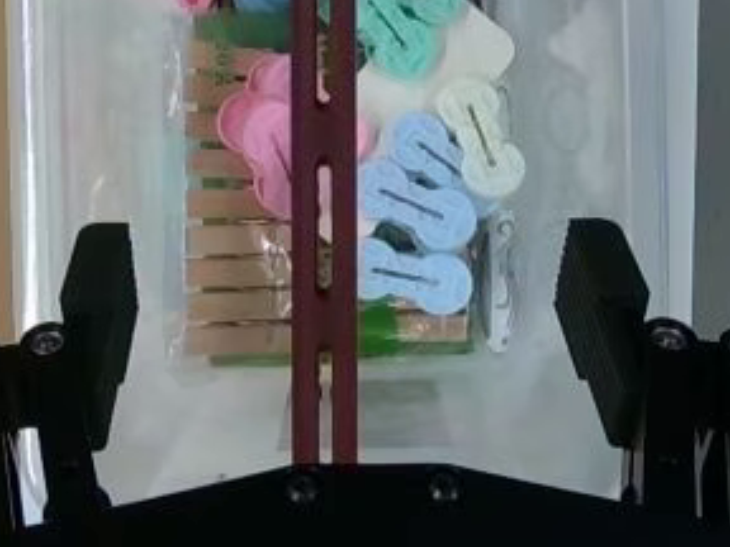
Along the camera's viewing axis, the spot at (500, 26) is 43.5 centimeters out.
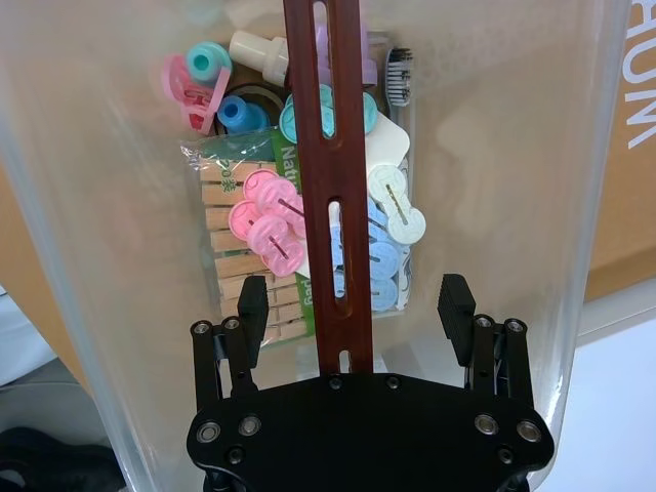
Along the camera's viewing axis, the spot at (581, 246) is 33.3 centimeters out.
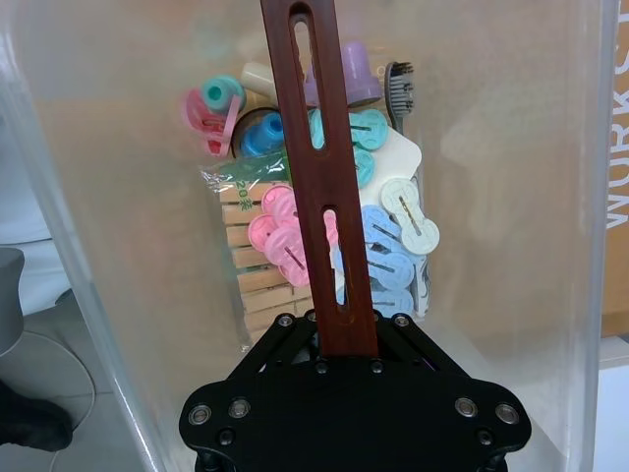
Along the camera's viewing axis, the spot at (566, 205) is 36.1 centimeters out.
